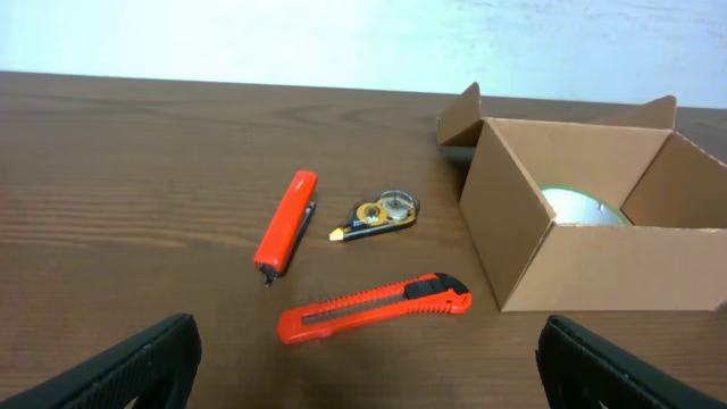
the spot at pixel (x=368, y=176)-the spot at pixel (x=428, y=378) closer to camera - The spot at pixel (x=428, y=378)
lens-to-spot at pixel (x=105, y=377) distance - 6.3 cm
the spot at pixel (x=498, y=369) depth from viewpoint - 25.3 cm
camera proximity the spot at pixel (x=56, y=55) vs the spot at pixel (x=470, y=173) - The spot at pixel (x=470, y=173)
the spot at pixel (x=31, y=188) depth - 34.6 cm
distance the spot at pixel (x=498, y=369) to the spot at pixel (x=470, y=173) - 17.4 cm
